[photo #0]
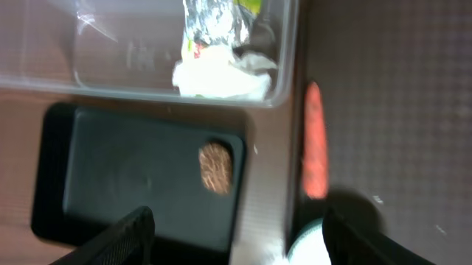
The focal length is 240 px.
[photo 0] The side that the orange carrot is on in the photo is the right.
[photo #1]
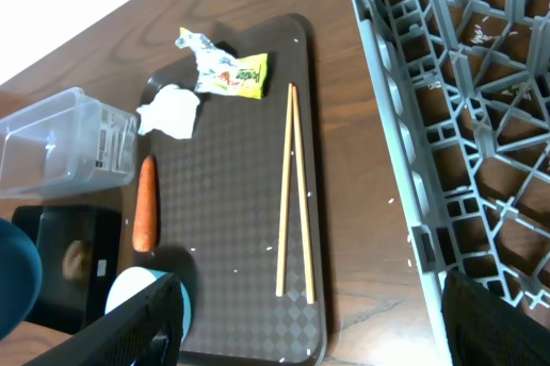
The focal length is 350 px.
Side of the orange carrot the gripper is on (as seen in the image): right
